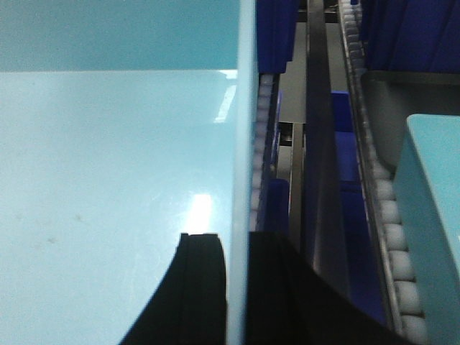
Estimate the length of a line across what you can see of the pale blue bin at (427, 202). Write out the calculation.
Physical size ≈ 20.0 cm
Endpoints: (427, 115), (427, 326)
Apparent size = 326 - 115 = 211 px
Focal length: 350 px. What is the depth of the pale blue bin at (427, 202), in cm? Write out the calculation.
Depth = focal length × physical size / apparent size = 350 × 20.0 / 211 = 33.2 cm
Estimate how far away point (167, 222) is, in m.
0.191
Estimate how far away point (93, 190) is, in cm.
20.2
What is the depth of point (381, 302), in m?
0.347
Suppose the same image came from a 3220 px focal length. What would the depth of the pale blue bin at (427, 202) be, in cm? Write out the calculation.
Depth = focal length × physical size / apparent size = 3220 × 20.0 / 211 = 305.2 cm
